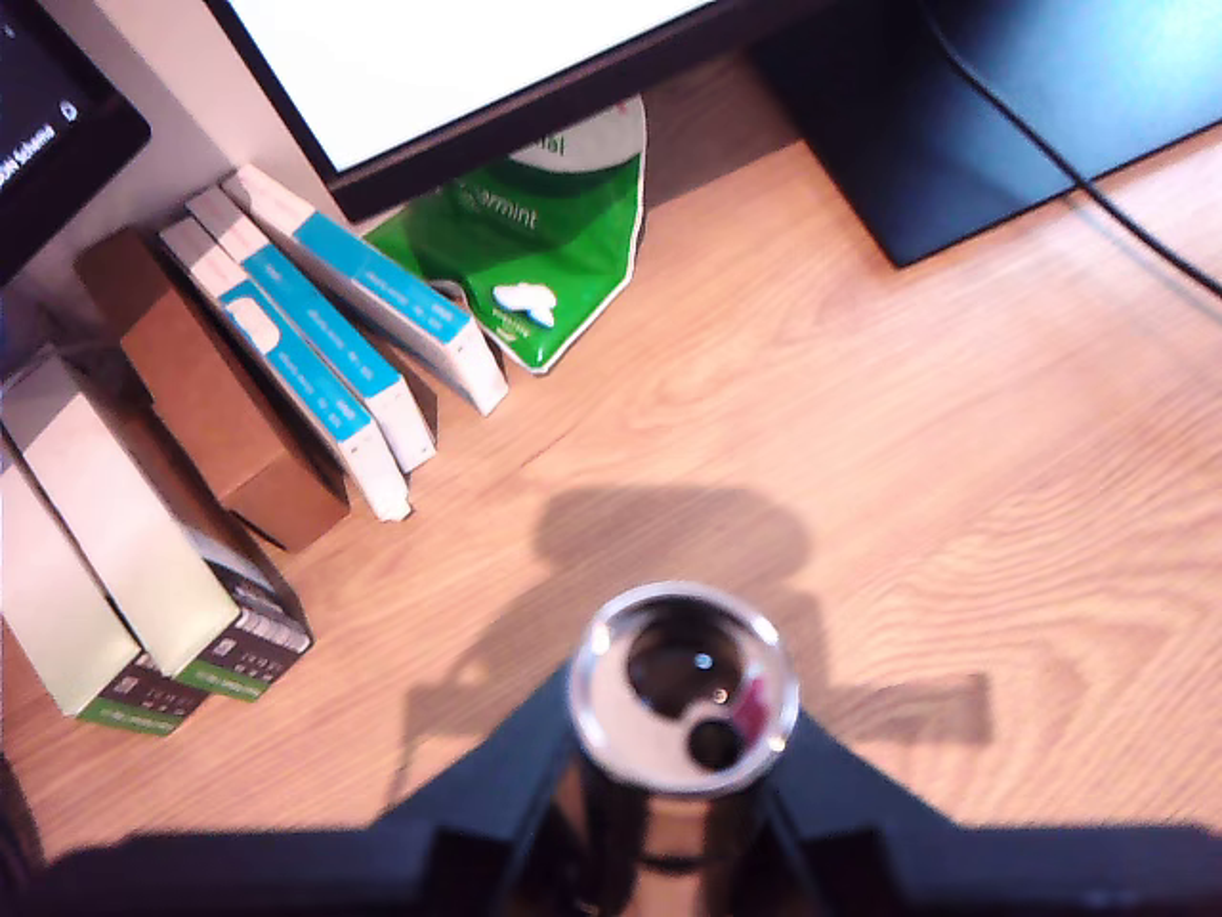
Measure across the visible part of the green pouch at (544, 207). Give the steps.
Actual span ≈ 10.8 cm
Edge pixels: (464, 296), (642, 101)
Span in the image = √((642 − 464)² + (296 − 101)²) = 264 px
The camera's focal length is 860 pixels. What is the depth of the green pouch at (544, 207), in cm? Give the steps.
Distance = focal length × actual span / span in the image = 860 × 10.8 / 264 = 35.2 cm
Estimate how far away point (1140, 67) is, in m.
0.371
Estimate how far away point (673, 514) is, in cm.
33.0
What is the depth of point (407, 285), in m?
0.328
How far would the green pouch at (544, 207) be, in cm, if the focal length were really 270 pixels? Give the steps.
Distance = focal length × actual span / span in the image = 270 × 10.8 / 264 = 11.0 cm
